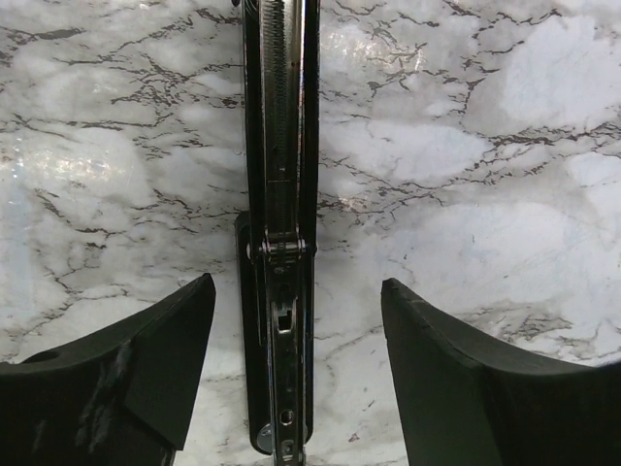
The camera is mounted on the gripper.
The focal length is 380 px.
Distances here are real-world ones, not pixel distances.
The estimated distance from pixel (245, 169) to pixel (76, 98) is 6.0 cm.
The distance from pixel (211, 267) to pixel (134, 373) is 8.5 cm.
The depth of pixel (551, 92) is 16.1 cm.
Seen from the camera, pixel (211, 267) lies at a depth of 16.4 cm.
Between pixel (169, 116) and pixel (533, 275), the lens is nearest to pixel (169, 116).
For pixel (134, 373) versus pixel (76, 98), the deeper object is pixel (76, 98).
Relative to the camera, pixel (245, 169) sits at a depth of 14.8 cm.
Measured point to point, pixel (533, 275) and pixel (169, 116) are 19.8 cm apart.
